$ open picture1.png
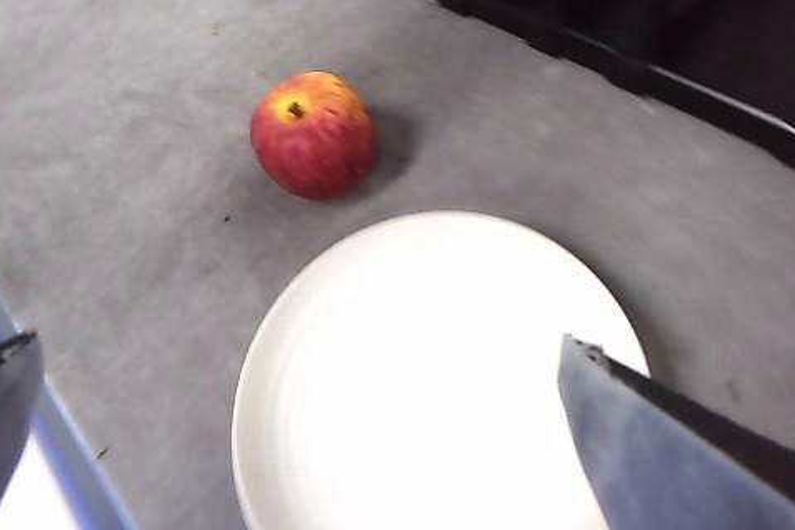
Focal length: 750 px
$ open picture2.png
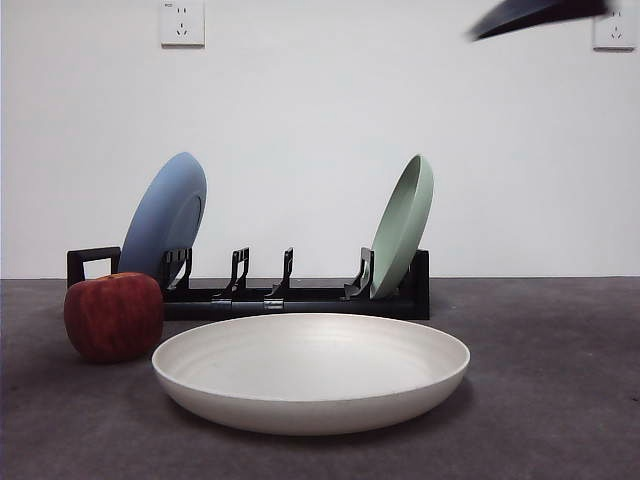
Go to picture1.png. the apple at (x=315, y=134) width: 78 millimetres.
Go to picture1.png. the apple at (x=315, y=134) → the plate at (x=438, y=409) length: 162 millimetres.
